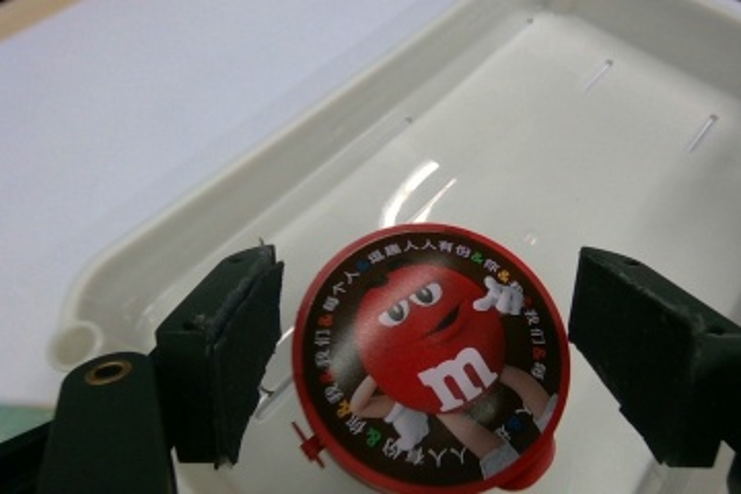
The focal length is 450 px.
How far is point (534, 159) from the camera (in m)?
0.226
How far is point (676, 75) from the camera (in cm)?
25.7
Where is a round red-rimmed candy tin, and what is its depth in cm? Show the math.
Pixel: (431, 344)
Endpoints: (295, 358), (567, 358)
Apparent size = 567 - 295 = 272 px
Physical size ≈ 5.6 cm
Depth = focal length * physical size / apparent size = 450 * 5.6 / 272 = 9.3 cm
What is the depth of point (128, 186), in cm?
21.6
